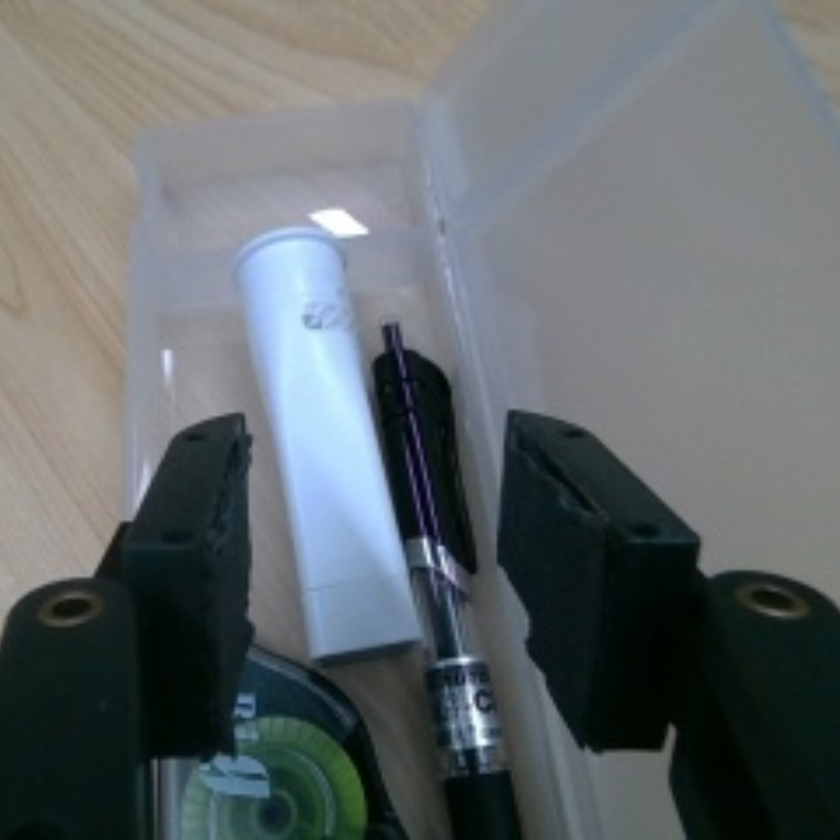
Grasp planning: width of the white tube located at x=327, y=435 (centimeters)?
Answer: 2.0 cm
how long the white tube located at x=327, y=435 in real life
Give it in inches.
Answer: 3.4 in
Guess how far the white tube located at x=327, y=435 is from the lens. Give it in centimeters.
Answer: 15.0 cm
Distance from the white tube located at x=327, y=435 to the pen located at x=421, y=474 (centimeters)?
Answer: 2.2 cm
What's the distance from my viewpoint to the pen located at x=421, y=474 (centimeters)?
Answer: 15.6 cm
